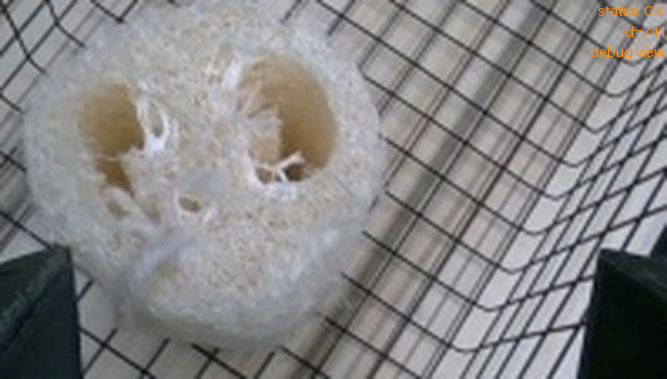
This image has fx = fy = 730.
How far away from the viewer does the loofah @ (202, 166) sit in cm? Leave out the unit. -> 12.1
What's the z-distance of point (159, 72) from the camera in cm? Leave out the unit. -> 12.8
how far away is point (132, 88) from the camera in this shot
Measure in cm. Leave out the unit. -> 12.6
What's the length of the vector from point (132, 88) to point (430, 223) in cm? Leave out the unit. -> 10.9
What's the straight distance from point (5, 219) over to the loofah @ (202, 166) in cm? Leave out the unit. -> 9.8
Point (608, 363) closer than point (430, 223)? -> Yes
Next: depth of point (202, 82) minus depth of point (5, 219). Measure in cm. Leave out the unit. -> -6.2
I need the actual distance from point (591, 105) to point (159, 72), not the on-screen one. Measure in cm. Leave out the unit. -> 15.1
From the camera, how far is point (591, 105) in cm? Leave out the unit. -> 23.2
